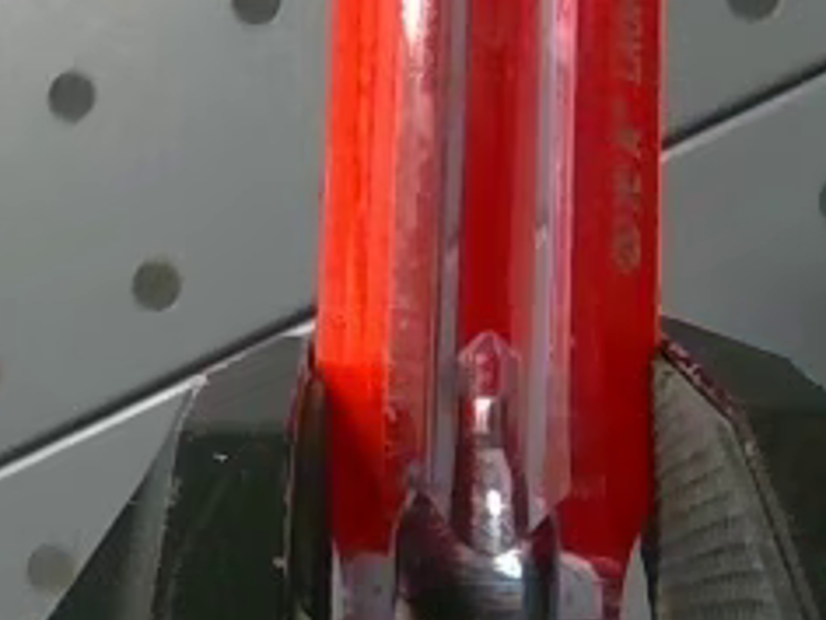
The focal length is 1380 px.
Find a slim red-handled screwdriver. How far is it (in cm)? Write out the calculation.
Pixel: (488, 187)
Edges: (316, 345), (652, 351)
Apparent span = √((652 - 316)² + (351 - 345)²) = 336 px
Real span ≈ 2.3 cm
Depth = focal length × real span / apparent span = 1380 × 2.3 / 336 = 9.4 cm
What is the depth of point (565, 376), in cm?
9.1
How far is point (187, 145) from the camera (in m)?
0.17
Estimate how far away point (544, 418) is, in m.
0.09
